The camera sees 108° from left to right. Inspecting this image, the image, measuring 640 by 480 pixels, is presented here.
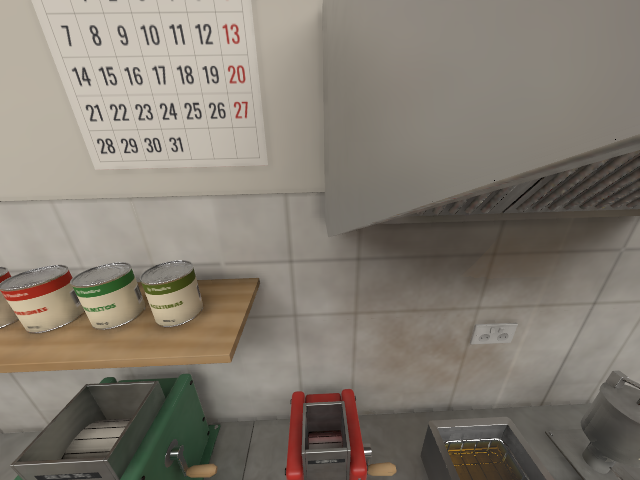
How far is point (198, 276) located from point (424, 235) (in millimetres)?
669

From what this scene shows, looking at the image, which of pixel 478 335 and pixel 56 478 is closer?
pixel 56 478

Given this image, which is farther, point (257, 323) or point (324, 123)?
point (257, 323)

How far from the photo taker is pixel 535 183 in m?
0.504

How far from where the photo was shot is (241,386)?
0.876 meters

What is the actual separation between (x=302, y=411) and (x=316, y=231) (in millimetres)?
536

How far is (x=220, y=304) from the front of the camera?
1.921 feet

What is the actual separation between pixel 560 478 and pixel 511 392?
0.244 metres

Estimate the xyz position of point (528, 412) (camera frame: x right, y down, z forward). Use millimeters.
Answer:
(855, 707, 957)

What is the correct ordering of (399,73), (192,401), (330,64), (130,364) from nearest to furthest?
(399,73) < (330,64) < (130,364) < (192,401)

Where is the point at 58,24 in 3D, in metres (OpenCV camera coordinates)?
(-0.520, -0.428, 0.464)

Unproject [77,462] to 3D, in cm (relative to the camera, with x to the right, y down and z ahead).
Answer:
(-52.5, 48.2, 50.5)

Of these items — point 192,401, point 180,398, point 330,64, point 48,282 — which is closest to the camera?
point 330,64

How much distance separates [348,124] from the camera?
0.626 feet

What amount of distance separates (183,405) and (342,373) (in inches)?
20.79

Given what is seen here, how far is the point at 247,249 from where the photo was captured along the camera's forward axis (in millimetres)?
663

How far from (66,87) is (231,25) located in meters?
0.384

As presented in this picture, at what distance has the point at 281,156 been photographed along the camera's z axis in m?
0.575

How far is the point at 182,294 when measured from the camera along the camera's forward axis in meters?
0.504

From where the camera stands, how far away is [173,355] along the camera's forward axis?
0.446 m

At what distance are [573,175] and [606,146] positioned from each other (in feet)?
2.243

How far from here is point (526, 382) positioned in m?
0.923

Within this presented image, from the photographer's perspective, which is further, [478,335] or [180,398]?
[478,335]
